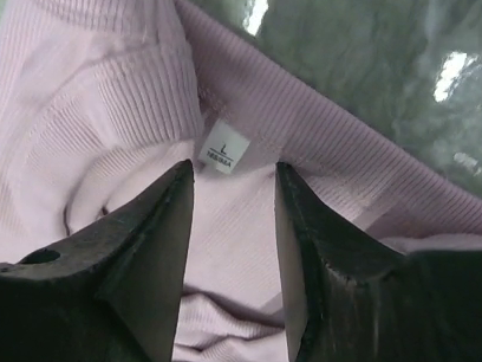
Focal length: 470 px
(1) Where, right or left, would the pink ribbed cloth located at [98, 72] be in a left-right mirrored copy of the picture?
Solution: Right
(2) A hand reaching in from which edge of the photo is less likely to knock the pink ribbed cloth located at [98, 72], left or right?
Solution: Right
